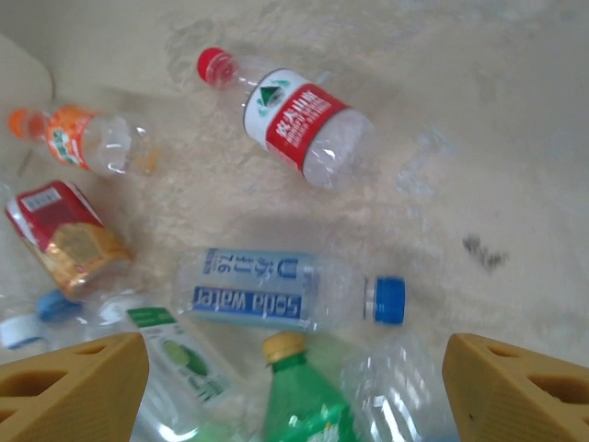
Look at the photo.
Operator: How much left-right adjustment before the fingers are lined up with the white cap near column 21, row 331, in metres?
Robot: left: 0.233 m
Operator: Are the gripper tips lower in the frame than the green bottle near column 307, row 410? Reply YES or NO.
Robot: NO
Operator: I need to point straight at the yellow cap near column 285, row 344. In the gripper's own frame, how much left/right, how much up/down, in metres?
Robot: left: 0.007 m, down: 0.117 m
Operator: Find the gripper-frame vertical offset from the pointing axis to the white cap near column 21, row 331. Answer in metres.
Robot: down: 0.150 m
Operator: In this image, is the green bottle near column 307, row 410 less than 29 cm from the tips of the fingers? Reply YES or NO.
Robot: YES
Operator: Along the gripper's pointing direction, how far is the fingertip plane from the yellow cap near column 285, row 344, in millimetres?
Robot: ~115 mm
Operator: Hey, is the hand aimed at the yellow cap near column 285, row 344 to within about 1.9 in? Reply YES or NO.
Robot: NO
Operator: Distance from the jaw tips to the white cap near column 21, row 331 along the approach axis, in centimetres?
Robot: ~15.8 cm
